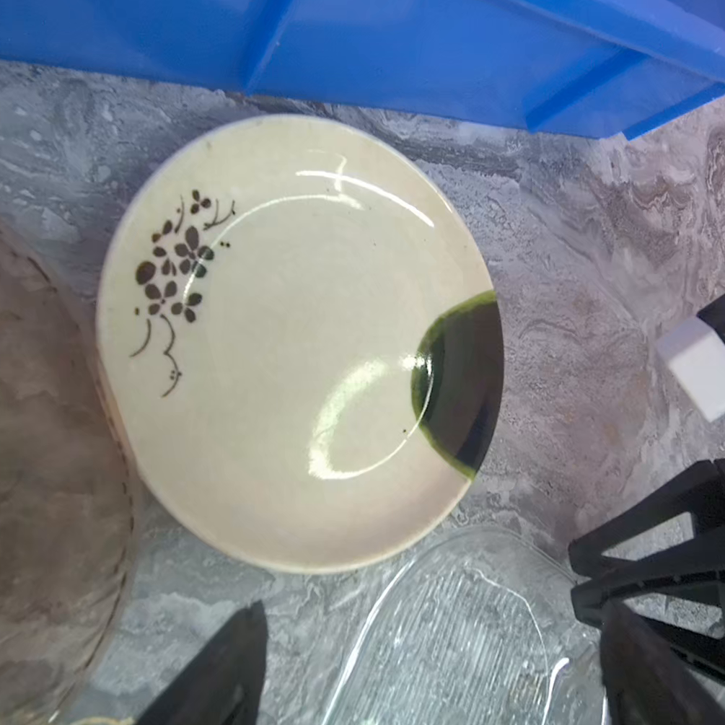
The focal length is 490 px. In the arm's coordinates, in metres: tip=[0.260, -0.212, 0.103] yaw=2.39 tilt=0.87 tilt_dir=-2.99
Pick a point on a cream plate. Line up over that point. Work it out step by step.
Cream plate: pixel (302, 328)
Where the gripper would land: (290, 562)
Offset right in the picture: about 0.007 m
Offset up in the picture: about 0.074 m
Picture right, in the arm's axes = (cos(yaw), sin(yaw)) = (cos(2.39), sin(2.39)) = (-0.731, 0.683)
Picture up, in the arm's axes = (-sin(yaw), cos(yaw)) = (-0.683, -0.731)
Move = offset right * picture right + offset up * picture up = 0.007 * (-0.731, 0.683) + 0.074 * (-0.683, -0.731) = (-0.056, -0.049) m
New position = tip + move = (0.260, -0.212) + (-0.056, -0.049) = (0.204, -0.261) m
Distance to move = sqrt((-0.056)^2 + (-0.049)^2) = 0.074 m
Lined up already (within 0.02 m)? 0.074 >= 0.02, so no
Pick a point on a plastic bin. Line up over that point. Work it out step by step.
Plastic bin: pixel (475, 24)
Where the gripper would land: (290, 562)
Offset right in the picture: about 0.039 m
Offset up in the picture: about 0.166 m
Picture right, in the arm's axes = (cos(yaw), sin(yaw)) = (cos(2.39), sin(2.39)) = (-0.731, 0.683)
Picture up, in the arm's axes = (-sin(yaw), cos(yaw)) = (-0.683, -0.731)
Move = offset right * picture right + offset up * picture up = 0.039 * (-0.731, 0.683) + 0.166 * (-0.683, -0.731) = (-0.142, -0.095) m
New position = tip + move = (0.260, -0.212) + (-0.142, -0.095) = (0.118, -0.307) m
Distance to move = sqrt((-0.142)^2 + (-0.095)^2) = 0.171 m
Lined up already (within 0.02 m)? 0.171 >= 0.02, so no
